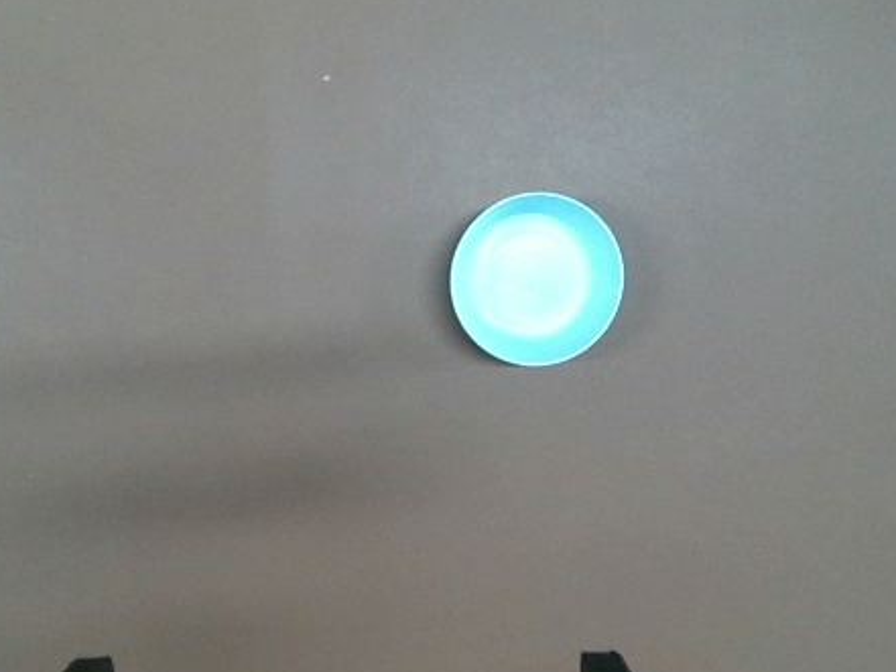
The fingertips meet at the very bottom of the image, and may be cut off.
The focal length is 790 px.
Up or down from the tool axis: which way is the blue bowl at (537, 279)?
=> Up.
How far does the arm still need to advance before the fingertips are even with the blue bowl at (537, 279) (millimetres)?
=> 423 mm.
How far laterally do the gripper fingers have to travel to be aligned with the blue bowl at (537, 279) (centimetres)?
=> 11.4 cm right.
